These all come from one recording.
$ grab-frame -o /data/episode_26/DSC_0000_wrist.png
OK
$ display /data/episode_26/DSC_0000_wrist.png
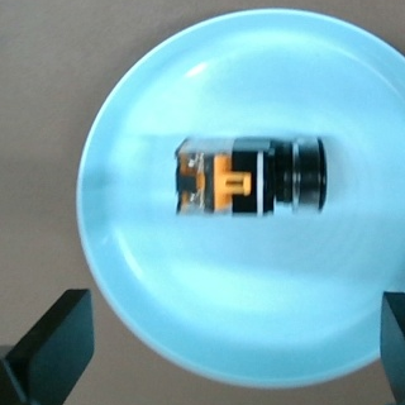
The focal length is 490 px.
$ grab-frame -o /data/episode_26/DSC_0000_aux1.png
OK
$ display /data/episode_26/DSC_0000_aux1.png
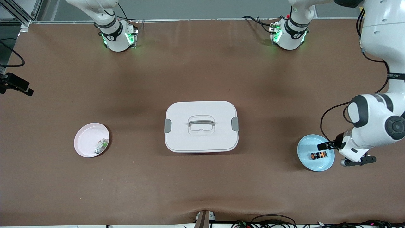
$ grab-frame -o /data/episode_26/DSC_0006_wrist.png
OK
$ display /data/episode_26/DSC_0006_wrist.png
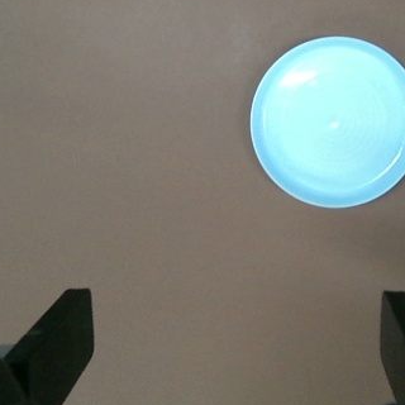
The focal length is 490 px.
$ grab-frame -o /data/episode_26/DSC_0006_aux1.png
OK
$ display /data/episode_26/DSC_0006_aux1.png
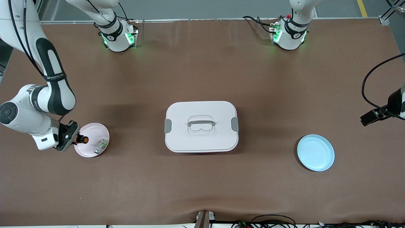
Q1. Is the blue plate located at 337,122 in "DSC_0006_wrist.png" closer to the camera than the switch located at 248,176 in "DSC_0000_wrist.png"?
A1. No

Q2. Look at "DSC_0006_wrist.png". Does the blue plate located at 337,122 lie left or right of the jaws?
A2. right

